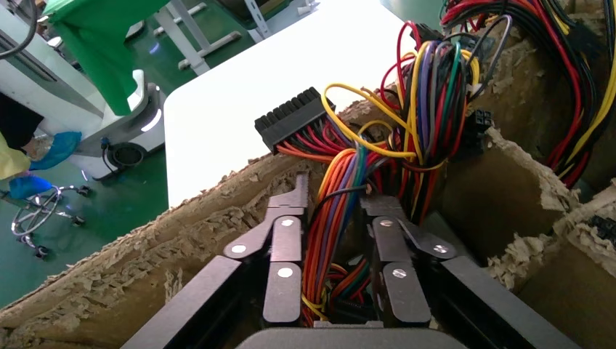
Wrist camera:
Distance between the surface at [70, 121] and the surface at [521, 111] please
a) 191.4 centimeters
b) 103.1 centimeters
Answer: a)
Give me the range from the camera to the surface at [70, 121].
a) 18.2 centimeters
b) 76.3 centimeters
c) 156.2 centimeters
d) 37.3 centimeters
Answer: c)
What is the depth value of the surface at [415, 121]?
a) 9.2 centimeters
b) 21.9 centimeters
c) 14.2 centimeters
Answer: c)
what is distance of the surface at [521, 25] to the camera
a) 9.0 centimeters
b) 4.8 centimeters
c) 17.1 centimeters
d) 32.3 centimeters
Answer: c)
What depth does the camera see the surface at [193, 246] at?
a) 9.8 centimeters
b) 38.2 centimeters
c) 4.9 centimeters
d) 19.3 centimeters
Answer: d)
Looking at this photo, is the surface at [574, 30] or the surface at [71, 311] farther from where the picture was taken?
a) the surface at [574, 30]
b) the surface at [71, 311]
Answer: b)
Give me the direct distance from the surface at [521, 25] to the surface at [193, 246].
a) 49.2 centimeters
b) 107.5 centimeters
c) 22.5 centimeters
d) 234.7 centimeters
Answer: c)
